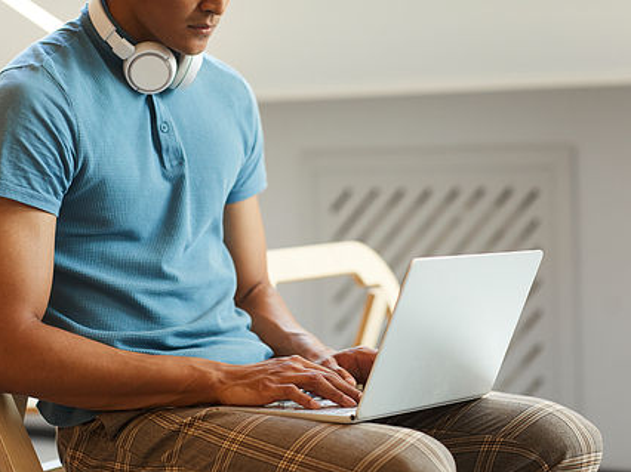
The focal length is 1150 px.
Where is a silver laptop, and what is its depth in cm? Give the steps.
Location: (437, 336)
Endpoints: (313, 419), (541, 253)
Size in pixels = sqrt((541 - 313)^2 + (419 - 253)^2) = 282 px
Real size ≈ 35.0 cm
Distance = focal length * real size / size in pixels = 1150 * 35.0 / 282 = 142.7 cm
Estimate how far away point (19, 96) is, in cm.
145.9
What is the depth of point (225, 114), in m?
1.748
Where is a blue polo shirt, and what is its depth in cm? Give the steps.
Location: (125, 194)
Endpoints: (48, 37), (216, 360)
Size in pixels = sqrt((216 - 48)^2 + (360 - 37)^2) = 364 px
Real size ≈ 48.9 cm
Distance = focal length * real size / size in pixels = 1150 * 48.9 / 364 = 154.5 cm
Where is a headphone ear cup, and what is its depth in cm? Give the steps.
Location: (150, 68)
Endpoints: (129, 83), (172, 52)
Size in pixels = sqrt((172 - 129)^2 + (83 - 52)^2) = 53 px
Real size ≈ 7.2 cm
Distance = focal length * real size / size in pixels = 1150 * 7.2 / 53 = 156.2 cm
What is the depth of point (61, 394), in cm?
144.5
